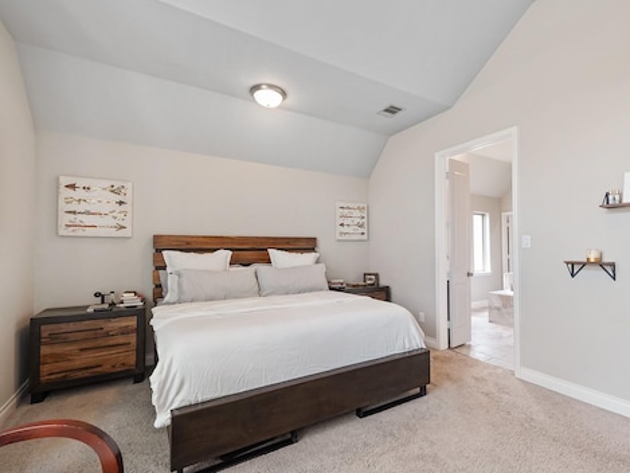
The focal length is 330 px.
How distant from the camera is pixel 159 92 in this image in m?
3.27

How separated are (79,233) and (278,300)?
2003 mm

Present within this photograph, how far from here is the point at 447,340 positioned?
146 inches

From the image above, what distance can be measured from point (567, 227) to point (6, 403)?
441 centimetres

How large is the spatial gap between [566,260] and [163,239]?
380 cm

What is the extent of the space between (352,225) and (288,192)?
1.05 m

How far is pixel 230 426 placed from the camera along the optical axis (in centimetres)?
182

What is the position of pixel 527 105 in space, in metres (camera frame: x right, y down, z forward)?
(1.90, -1.17, 2.80)

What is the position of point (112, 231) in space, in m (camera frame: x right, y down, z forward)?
(-1.99, -0.04, 3.47)

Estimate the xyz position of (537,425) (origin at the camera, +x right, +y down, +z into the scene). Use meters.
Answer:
(1.51, 1.28, 2.07)

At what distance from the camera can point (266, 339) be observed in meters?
2.00

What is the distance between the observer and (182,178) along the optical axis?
12.5 feet

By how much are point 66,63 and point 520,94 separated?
12.7ft

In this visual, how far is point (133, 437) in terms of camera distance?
2.18 metres

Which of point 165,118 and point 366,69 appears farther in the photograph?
point 165,118

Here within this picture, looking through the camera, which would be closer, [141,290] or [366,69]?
[366,69]

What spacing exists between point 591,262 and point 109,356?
3.90 metres

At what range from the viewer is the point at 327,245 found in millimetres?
4610

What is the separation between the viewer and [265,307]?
2717 millimetres

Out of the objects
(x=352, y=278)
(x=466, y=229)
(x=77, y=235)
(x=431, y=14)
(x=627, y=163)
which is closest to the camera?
(x=627, y=163)

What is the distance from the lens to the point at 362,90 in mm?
3261

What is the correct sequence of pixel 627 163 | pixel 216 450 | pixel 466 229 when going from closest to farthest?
pixel 216 450 < pixel 627 163 < pixel 466 229

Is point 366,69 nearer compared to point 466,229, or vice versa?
point 366,69
